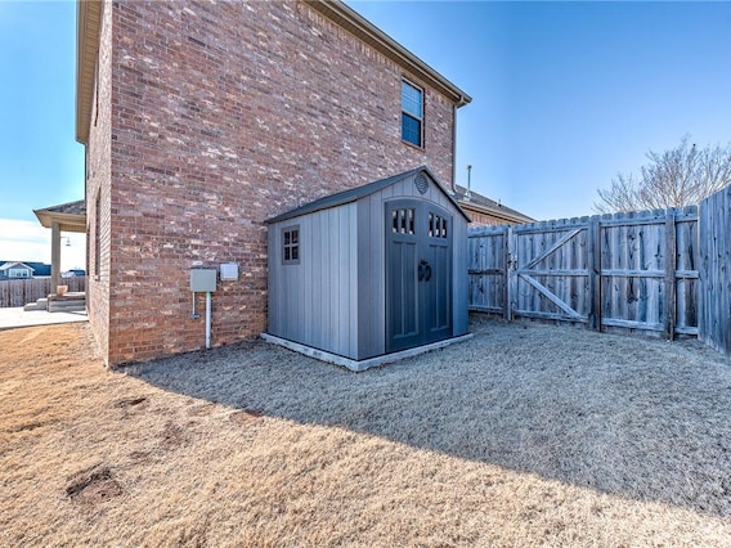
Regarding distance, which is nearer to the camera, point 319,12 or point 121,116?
point 121,116

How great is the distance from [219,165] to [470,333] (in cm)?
523

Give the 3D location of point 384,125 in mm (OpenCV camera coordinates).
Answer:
(463, -3680, 8177)

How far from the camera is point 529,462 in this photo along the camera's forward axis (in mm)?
2198

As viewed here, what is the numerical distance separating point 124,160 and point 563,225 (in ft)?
24.8

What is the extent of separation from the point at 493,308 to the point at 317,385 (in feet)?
17.2

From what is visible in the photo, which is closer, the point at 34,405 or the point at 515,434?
the point at 515,434

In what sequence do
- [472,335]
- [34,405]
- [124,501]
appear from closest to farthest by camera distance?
[124,501], [34,405], [472,335]

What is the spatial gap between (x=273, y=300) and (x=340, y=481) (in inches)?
161

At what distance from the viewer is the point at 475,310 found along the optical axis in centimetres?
792

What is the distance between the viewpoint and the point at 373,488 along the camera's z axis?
6.44 feet

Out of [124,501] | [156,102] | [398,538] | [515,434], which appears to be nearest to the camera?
[398,538]

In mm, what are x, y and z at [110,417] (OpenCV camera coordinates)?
(-2327, 1310, 2990)

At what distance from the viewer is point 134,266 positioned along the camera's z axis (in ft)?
15.1

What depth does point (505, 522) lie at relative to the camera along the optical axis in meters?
1.69

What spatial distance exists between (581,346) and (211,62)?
7.34m

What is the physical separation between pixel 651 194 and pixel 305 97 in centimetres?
1352

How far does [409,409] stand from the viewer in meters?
3.01

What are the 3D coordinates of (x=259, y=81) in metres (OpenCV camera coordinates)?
(-1.91, -3.45, 5.92)

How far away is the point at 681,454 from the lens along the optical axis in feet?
7.32

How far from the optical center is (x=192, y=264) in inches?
201

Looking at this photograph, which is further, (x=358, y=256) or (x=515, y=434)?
(x=358, y=256)

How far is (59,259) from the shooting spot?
37.4 feet
